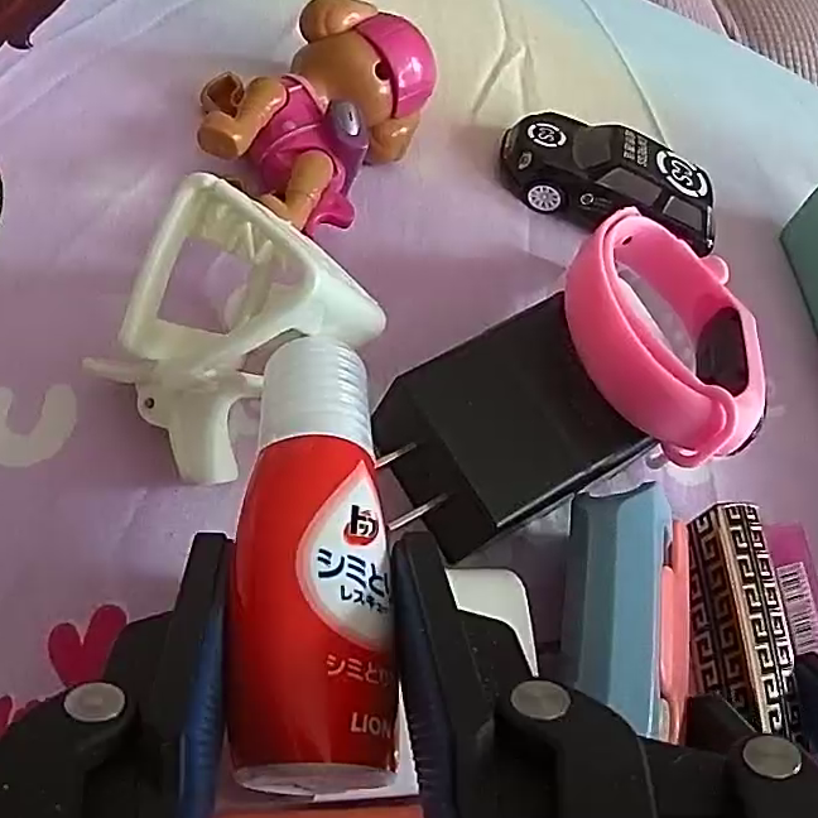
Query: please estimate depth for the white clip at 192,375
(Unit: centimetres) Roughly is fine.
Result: 13
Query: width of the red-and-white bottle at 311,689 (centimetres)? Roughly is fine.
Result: 2
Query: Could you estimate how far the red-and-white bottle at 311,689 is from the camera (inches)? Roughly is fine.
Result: 4
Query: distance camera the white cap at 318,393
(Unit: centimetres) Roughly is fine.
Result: 13
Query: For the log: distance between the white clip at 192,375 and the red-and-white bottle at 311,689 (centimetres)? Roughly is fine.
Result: 6
